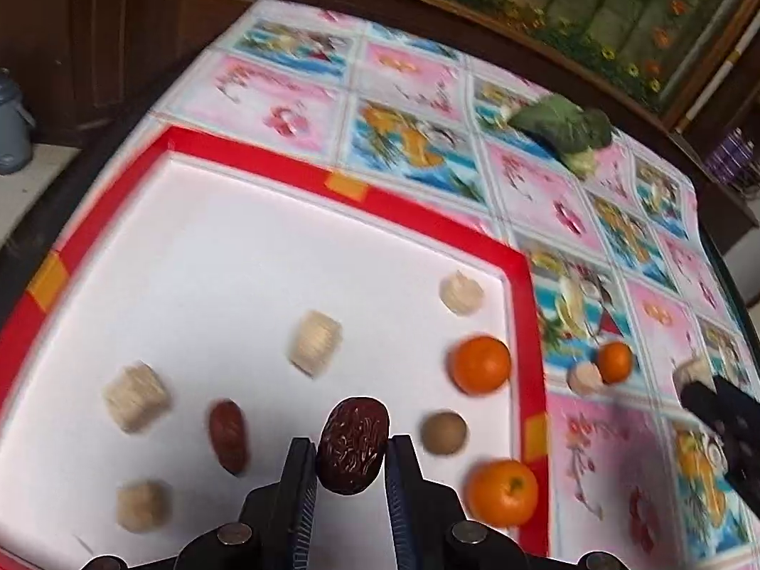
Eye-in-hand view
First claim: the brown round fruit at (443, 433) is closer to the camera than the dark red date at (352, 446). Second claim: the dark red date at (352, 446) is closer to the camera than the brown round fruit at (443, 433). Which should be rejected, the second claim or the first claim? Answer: the first claim
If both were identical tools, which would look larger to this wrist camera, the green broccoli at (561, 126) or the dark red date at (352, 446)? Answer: the dark red date
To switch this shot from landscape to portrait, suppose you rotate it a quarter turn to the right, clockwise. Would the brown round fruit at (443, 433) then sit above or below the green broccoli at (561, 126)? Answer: above
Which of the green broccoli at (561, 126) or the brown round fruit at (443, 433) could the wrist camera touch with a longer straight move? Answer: the green broccoli
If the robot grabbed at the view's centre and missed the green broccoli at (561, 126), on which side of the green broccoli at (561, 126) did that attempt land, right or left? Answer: left
